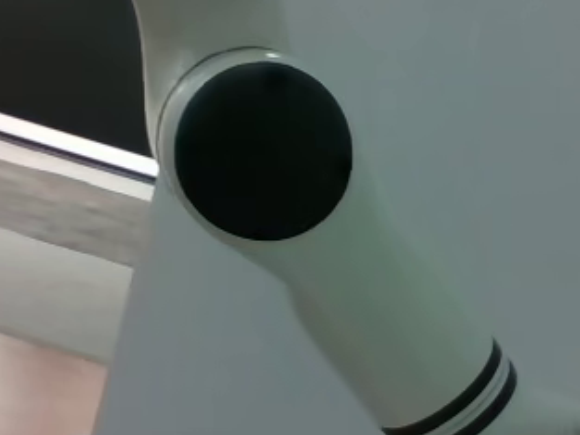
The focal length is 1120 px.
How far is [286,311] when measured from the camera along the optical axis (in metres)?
0.678

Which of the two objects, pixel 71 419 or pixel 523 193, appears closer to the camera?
pixel 523 193

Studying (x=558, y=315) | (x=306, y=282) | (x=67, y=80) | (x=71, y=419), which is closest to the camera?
(x=306, y=282)

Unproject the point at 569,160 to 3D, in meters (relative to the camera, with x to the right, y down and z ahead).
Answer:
(0.162, -0.034, 0.642)

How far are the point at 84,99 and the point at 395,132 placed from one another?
3.336 metres

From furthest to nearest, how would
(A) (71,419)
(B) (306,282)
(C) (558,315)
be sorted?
(A) (71,419) > (C) (558,315) > (B) (306,282)

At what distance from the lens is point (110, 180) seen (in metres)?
3.898

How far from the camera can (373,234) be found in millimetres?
400

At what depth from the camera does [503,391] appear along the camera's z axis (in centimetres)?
43.0

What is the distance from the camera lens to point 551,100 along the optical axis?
64.4cm

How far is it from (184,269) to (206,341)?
0.046 meters

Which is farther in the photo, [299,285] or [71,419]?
[71,419]

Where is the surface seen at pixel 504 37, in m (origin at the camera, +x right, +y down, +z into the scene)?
(0.125, -0.105, 0.649)

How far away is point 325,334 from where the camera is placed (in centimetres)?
41.8

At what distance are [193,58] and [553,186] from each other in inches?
12.22

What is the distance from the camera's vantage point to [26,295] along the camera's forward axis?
3.460 meters

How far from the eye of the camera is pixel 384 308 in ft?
1.333

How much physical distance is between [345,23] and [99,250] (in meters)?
3.082

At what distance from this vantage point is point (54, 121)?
12.891 ft

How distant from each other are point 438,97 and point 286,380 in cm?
19.3

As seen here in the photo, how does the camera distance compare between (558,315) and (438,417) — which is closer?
(438,417)

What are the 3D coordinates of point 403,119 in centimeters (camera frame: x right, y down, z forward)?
(6.7, -5.8, 66.3)

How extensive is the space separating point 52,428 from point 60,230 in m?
1.171
